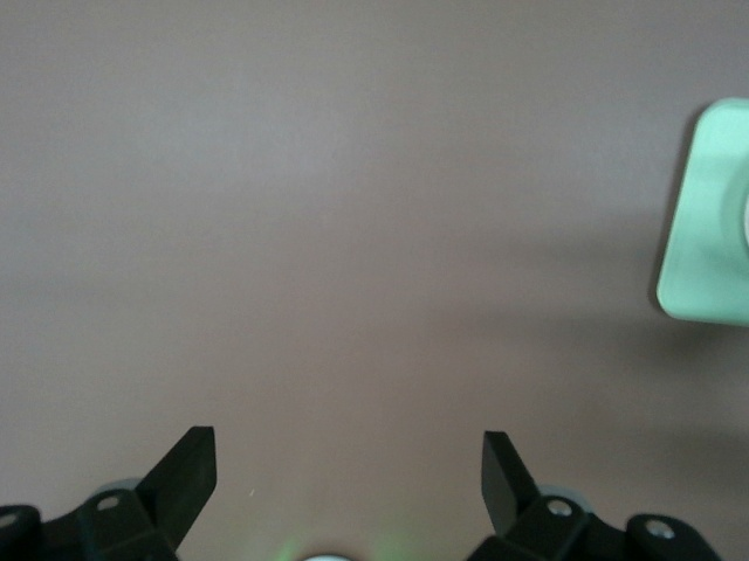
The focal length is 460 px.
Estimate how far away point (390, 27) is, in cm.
54.2
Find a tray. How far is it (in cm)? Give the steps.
Position in the image: (702, 233)
Edge pixels: (699, 115), (699, 320)
Apparent size = 320 - 115 = 205 px
Physical size ≈ 25.9 cm
Depth = focal length × physical size / apparent size = 460 × 25.9 / 205 = 58.1 cm
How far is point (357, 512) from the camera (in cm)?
67.3
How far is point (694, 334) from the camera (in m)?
0.598
